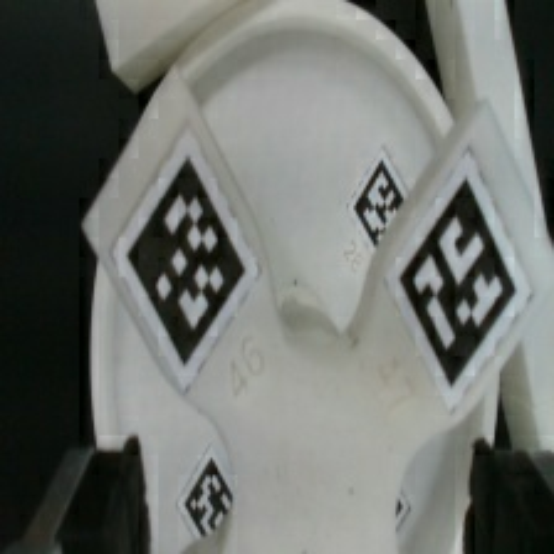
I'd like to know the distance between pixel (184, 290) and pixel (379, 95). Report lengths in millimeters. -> Roughly 144 mm.
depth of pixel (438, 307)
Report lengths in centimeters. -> About 9.1 cm from the camera.
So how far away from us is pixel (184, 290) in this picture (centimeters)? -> I'd estimate 8.9 cm.
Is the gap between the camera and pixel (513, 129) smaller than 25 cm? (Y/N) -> Y
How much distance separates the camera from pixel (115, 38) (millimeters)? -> About 173 mm.
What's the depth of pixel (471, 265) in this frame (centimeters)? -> That's 9.1 cm.
